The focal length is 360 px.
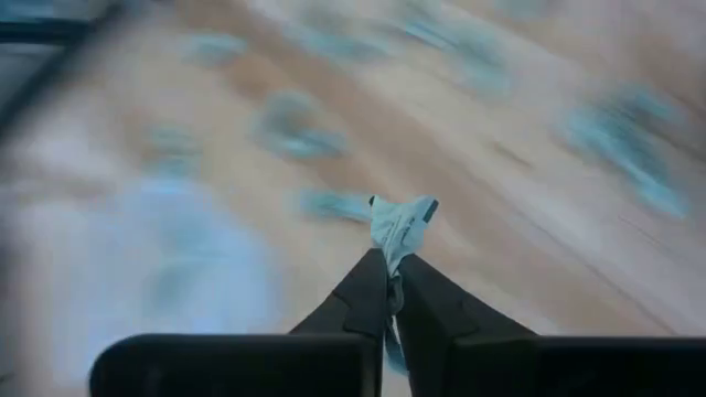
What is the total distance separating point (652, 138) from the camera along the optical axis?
207 millimetres

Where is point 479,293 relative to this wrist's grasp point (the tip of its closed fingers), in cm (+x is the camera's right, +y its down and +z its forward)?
(6.5, 3.7, 10.4)

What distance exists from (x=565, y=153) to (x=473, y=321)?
0.203 metres

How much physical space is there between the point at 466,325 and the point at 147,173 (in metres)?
0.420

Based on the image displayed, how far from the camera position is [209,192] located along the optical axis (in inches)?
13.47

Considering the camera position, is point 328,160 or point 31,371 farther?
point 31,371

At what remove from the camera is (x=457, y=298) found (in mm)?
73

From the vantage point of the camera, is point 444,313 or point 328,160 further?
point 328,160

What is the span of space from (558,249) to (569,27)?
0.166m

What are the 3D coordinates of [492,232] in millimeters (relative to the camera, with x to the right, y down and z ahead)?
(87, 19, 224)

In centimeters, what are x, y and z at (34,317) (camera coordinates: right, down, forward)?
(-33.9, 12.4, 37.8)

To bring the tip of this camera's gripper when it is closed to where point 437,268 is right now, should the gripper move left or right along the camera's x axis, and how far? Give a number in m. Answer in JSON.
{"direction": "right", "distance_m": 0.044}

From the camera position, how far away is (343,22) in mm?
359

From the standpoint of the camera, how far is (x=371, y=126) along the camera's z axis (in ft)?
0.965

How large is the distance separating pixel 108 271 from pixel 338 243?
0.256 m

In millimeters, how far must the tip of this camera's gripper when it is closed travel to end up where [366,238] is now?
148

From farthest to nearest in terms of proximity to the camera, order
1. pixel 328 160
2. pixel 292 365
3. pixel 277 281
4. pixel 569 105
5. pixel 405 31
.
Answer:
1. pixel 405 31
2. pixel 328 160
3. pixel 277 281
4. pixel 569 105
5. pixel 292 365

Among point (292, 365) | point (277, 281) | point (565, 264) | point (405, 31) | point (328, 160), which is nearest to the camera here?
point (292, 365)

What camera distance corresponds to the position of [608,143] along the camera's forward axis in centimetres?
21.6

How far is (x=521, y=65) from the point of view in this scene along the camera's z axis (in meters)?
0.260

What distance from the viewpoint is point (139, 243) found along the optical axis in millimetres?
356

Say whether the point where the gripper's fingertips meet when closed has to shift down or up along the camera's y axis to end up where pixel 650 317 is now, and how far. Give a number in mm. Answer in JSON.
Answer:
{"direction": "down", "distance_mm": 40}

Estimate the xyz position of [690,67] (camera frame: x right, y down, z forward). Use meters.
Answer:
(0.203, -0.080, 0.214)

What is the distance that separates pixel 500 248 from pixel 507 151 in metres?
0.067

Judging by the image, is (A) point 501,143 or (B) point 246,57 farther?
(B) point 246,57

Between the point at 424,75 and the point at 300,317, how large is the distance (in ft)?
0.693

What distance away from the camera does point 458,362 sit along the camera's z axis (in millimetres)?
57
